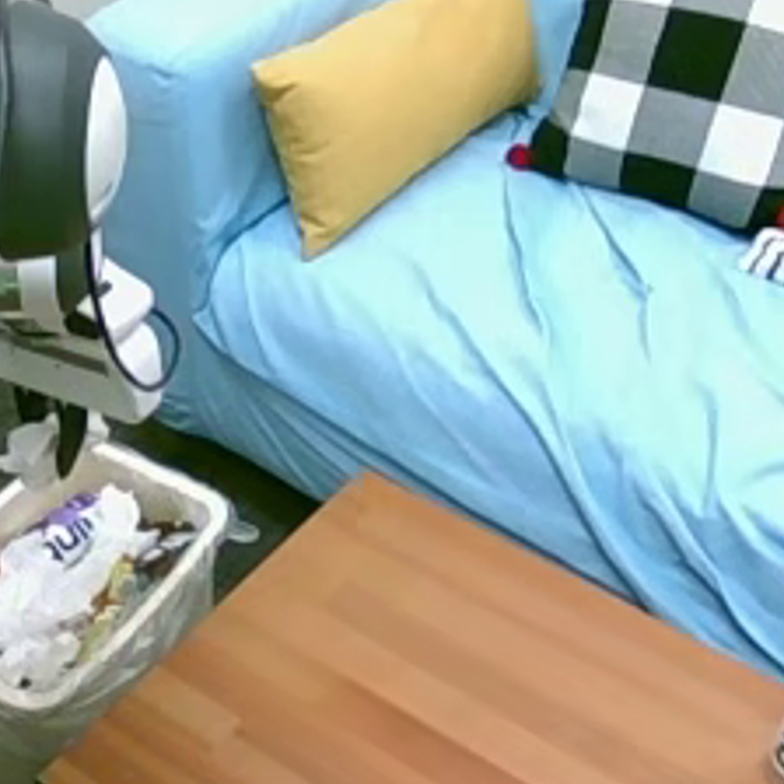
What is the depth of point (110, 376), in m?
1.085
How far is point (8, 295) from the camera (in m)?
0.935
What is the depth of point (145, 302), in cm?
106.8
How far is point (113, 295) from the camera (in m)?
1.060
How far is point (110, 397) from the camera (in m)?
1.099
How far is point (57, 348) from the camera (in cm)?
109.8
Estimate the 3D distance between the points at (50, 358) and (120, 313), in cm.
8.8
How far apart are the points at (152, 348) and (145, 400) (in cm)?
4.2
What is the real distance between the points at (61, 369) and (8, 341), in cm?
5.4
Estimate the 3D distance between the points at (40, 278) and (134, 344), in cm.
15.2
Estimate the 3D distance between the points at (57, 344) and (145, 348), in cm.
7.5
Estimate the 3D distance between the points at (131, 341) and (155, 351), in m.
0.027
